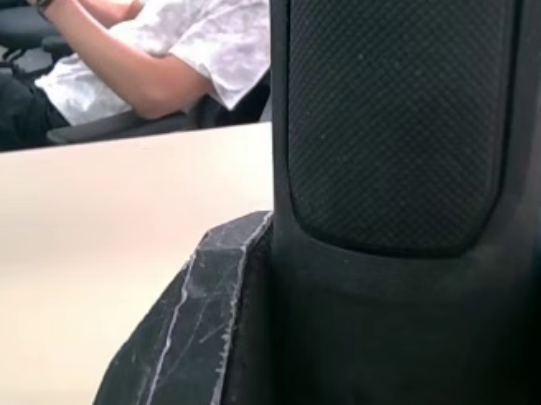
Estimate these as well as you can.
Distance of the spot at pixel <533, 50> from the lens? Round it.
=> The depth is 6 cm.
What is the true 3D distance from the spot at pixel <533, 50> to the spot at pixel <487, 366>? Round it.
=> About 4 cm, straight-line.
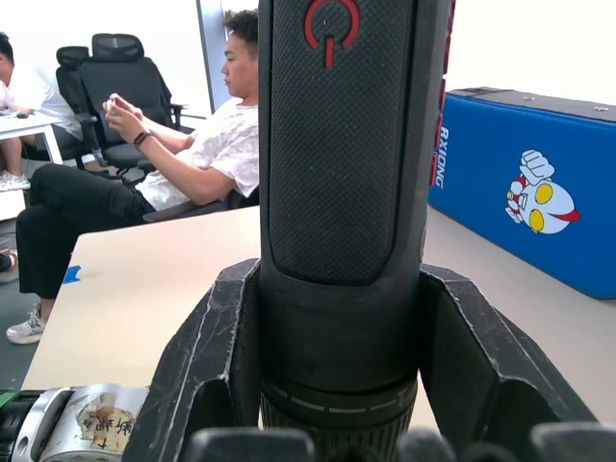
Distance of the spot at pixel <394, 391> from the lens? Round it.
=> The depth is 8 cm.
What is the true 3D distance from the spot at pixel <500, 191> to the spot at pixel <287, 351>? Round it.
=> About 52 cm, straight-line.
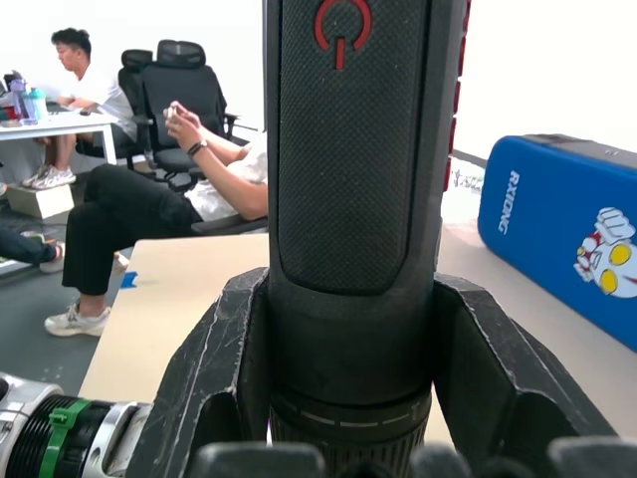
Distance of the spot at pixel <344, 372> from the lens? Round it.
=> The depth is 7 cm.
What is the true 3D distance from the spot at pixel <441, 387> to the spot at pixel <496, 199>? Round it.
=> About 62 cm, straight-line.
